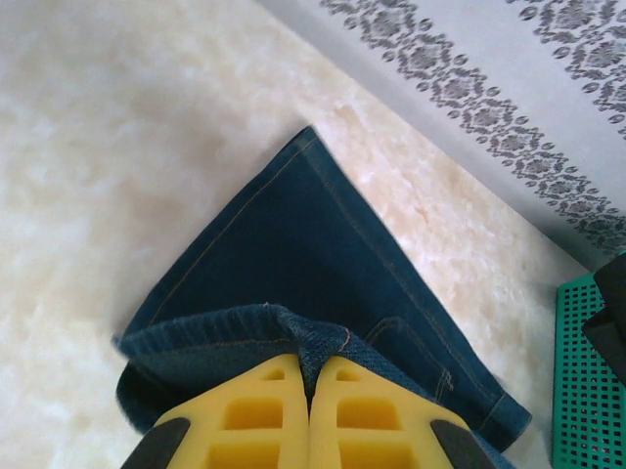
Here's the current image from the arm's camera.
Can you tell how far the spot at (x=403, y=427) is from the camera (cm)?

6.4cm from the camera.

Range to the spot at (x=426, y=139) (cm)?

52.8cm or so.

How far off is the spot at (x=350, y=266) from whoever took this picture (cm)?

I'd estimate 40.2cm.

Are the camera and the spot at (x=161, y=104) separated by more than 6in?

yes

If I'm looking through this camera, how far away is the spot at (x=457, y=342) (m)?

The depth is 0.459m.

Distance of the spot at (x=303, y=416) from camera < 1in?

no

